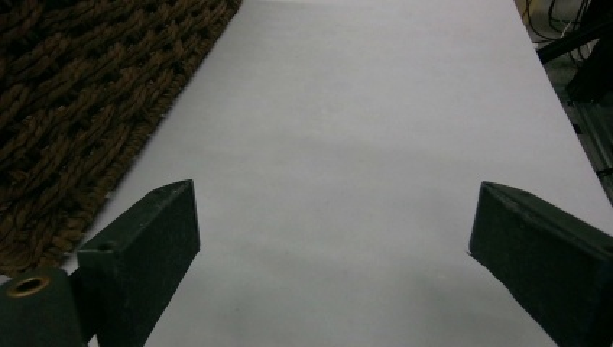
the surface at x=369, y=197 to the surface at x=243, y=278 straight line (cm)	6.8
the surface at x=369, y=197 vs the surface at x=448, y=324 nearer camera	surface at x=448, y=324
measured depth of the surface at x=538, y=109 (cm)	18.6
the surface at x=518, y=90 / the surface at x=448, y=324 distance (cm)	15.9
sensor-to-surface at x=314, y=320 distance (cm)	11.8
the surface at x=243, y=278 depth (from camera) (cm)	12.9
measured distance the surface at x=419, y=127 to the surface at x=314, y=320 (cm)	12.0
